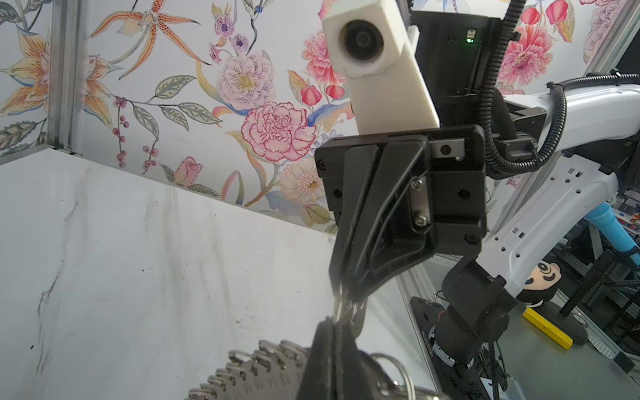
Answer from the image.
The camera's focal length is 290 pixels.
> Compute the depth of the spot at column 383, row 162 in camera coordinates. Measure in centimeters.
Around 15.4 cm
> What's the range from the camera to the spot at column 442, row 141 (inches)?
Around 6.4 in
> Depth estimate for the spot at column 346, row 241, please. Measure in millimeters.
Around 130 mm
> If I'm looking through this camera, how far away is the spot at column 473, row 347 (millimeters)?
Around 431 mm
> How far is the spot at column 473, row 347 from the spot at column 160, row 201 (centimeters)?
Around 55.9 cm
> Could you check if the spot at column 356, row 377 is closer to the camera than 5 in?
Yes
